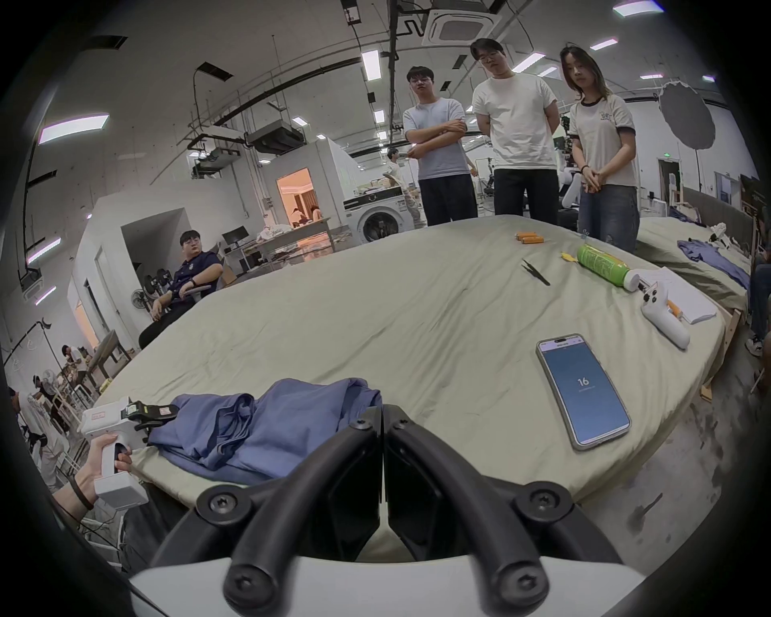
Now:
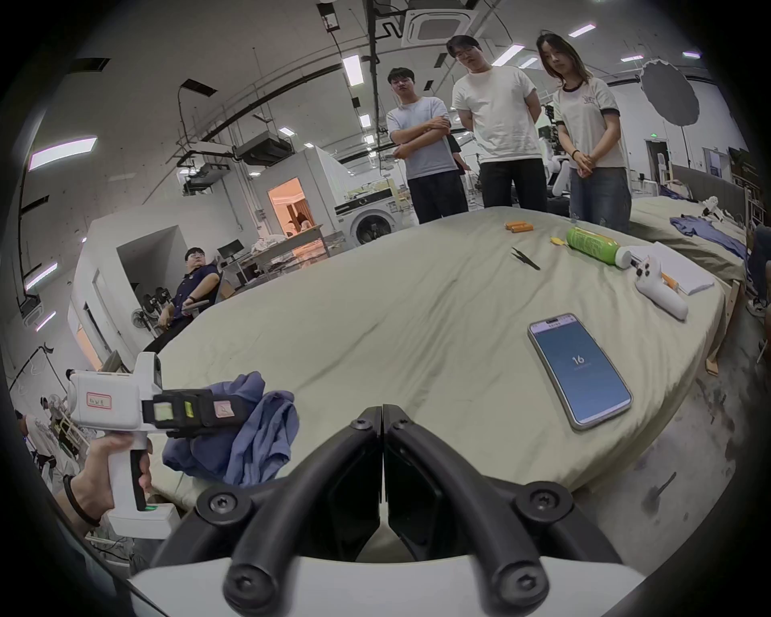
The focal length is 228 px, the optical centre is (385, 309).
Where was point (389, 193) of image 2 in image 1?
[399, 191]
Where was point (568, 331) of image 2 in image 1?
[575, 351]
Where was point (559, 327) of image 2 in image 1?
[567, 347]
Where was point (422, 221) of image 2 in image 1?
[431, 222]
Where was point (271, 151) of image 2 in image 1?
[282, 140]
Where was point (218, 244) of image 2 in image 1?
[223, 229]
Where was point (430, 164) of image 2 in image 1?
[443, 166]
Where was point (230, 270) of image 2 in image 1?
[233, 257]
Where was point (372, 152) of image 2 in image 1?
[384, 148]
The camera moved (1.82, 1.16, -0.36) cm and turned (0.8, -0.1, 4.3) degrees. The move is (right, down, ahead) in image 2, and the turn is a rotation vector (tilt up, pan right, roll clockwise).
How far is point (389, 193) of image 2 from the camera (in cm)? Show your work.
Match in image 1: (399, 191)
Lens distortion: too large to triangulate
Depth ≈ 200.2 cm
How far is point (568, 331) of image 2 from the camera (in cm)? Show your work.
Match in image 1: (575, 351)
Lens distortion: too large to triangulate
Depth ≈ 22.0 cm
